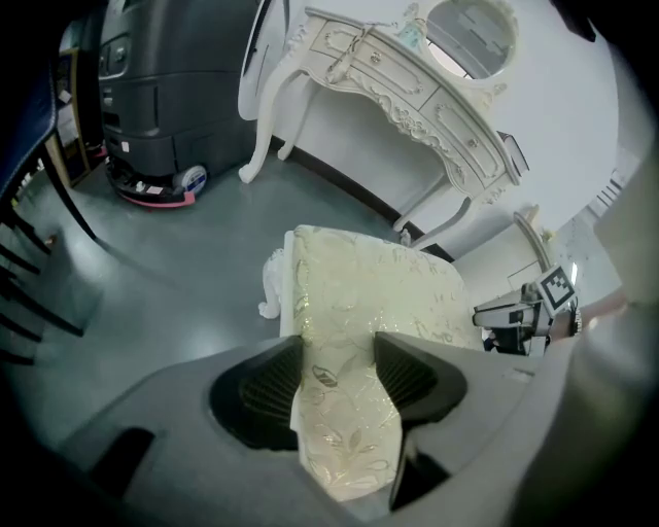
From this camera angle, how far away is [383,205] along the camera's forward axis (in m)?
1.065

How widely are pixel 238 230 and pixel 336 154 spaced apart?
75.1cm

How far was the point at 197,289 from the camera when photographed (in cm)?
38.6

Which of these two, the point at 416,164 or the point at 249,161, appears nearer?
the point at 249,161

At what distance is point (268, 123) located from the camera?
0.452m

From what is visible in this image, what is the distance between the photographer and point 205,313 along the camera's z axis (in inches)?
14.67

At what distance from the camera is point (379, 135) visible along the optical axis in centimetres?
72.2

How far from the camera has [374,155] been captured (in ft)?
2.697

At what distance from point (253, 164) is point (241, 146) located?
0.121 metres

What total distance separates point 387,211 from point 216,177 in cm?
107.3

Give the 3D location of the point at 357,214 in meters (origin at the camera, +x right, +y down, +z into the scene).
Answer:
(0.151, -0.310, 0.977)

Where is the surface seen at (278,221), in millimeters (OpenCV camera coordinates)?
(-247, -179, 652)

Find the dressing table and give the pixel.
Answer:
[412,98]

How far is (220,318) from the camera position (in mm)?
391

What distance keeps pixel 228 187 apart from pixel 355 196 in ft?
2.630

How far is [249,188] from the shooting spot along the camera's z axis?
0.650 meters

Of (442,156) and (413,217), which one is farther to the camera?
(413,217)

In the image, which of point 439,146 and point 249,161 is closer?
point 439,146
